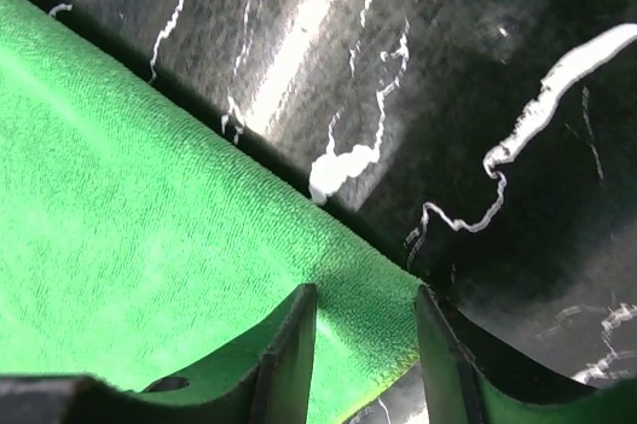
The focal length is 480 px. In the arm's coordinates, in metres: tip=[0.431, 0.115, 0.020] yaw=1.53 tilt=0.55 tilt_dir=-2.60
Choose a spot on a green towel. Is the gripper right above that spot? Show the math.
Green towel: at (139, 242)
Going straight down, the gripper lands at: (365, 293)
Gap right in the image ≈ -0.092 m
Gap up in the image ≈ 0.003 m
Image right, in the arm's axes = (cos(yaw), sin(yaw)) = (cos(1.53), sin(1.53)) = (0.041, 0.999)
Image up, in the arm's axes = (-sin(yaw), cos(yaw)) = (-0.999, 0.041)
Move = gap right × image right + gap up × image up = -0.092 × (0.041, 0.999) + 0.003 × (-0.999, 0.041) = (-0.007, -0.092) m
New position = tip + move = (0.431, 0.115) + (-0.007, -0.092) = (0.424, 0.023) m
Length of the move = √((-0.007)² + (-0.092)²) = 0.092 m
Lined up (within 0.02 m)? 0.092 ≥ 0.02, so no
